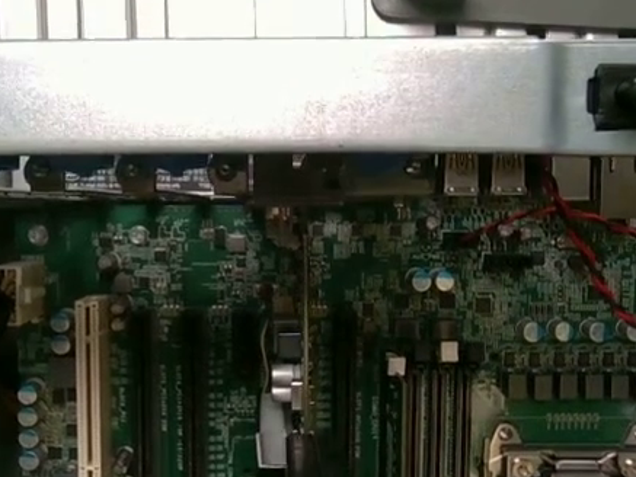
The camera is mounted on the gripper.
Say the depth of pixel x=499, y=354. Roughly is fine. I'd estimate 24 centimeters.
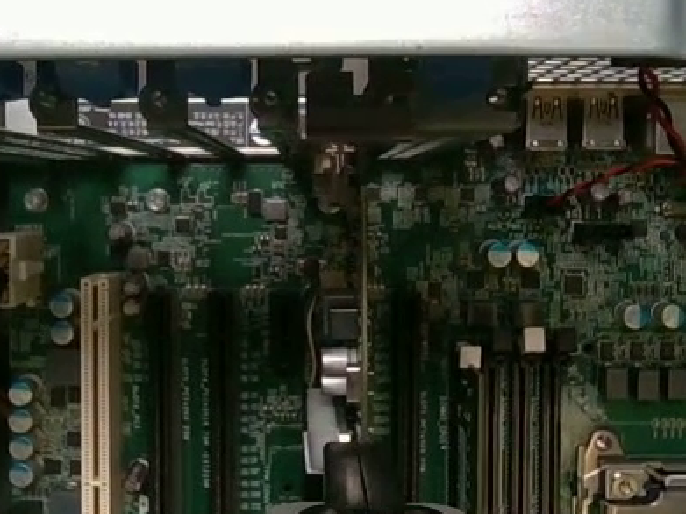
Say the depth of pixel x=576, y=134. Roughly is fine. I'd estimate 22 centimeters.
